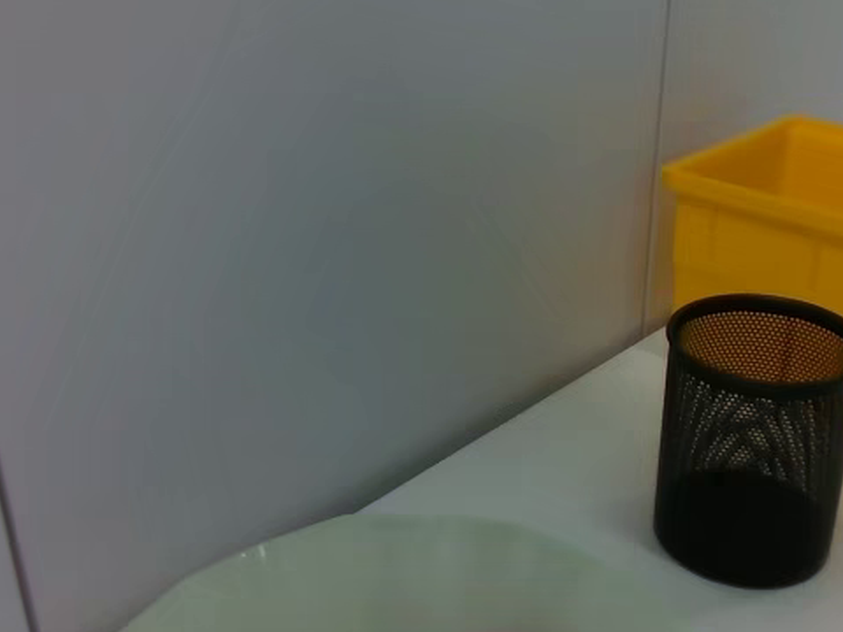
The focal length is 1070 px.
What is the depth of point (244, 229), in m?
0.423
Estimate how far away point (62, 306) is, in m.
0.375
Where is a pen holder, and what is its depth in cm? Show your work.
Position in the image: (759, 438)
Edge pixels: (723, 584), (775, 297)
Apparent span = sqrt((775 - 723)^2 + (584 - 297)^2) = 292 px
Actual span ≈ 13.0 cm
Distance from the camera = focal length * actual span / apparent span = 1070 * 13.0 / 292 = 47.6 cm
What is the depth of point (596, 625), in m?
0.389
